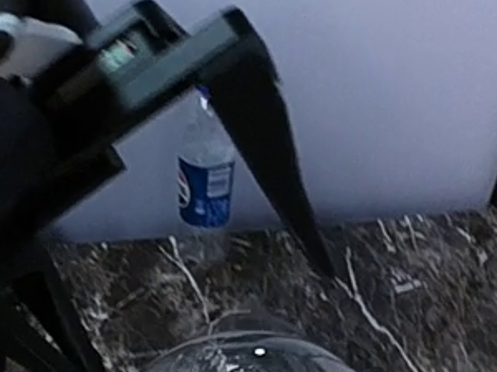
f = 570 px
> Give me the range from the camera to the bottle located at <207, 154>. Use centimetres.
57.5 cm.
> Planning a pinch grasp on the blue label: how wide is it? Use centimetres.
5.3 cm.
